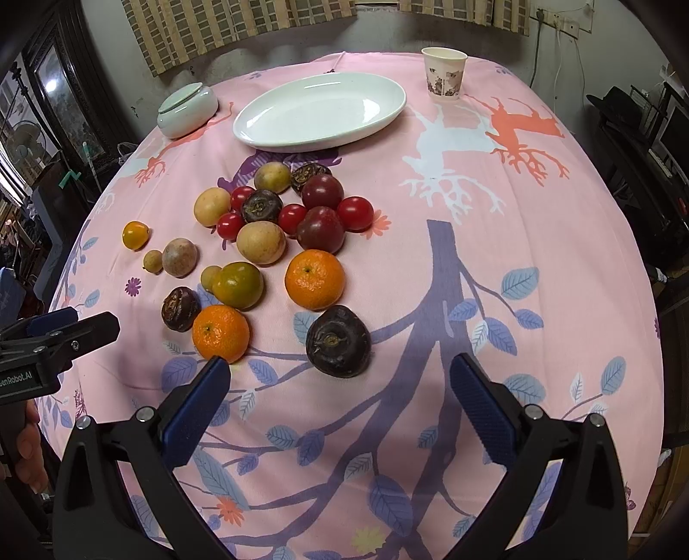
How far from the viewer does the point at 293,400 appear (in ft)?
0.578

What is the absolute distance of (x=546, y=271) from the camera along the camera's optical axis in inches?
7.29

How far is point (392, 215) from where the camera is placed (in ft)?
0.777

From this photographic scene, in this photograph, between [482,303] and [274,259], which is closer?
[482,303]

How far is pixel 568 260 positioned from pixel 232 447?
13.17 inches

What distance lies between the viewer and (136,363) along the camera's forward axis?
20.3cm

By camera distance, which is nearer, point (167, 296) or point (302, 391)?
point (302, 391)

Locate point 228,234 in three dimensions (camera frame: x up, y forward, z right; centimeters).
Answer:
(4.6, 23.5, -10.9)

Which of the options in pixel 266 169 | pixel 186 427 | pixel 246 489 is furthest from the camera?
pixel 266 169

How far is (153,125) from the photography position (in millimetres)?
996

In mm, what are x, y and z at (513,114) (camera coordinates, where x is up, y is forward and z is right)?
(260, 285, 268)

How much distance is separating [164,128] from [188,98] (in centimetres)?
7.9

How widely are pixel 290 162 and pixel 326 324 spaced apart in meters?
0.218

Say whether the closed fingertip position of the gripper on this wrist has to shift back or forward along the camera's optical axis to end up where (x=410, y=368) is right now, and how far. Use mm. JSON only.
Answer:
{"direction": "forward", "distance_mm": 46}

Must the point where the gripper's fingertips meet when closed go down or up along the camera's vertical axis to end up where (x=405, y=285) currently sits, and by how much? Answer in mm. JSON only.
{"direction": "up", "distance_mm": 33}

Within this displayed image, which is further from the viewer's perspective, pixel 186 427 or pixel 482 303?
pixel 482 303

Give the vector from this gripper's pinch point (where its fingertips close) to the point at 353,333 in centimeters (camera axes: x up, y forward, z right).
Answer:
(0.2, 4.3, 0.7)

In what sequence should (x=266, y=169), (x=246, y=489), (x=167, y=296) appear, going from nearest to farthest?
(x=246, y=489)
(x=167, y=296)
(x=266, y=169)

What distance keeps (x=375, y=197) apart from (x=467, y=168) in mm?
113

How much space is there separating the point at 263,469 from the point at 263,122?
0.444m

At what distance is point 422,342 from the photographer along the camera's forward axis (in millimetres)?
183

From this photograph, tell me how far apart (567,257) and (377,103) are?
333 millimetres

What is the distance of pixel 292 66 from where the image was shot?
485mm

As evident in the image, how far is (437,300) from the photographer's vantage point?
7.71 inches

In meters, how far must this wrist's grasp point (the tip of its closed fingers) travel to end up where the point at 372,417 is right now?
0.068

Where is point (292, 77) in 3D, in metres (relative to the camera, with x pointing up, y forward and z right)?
(0.439, 0.436, -0.106)

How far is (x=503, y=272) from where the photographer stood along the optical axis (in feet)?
0.639
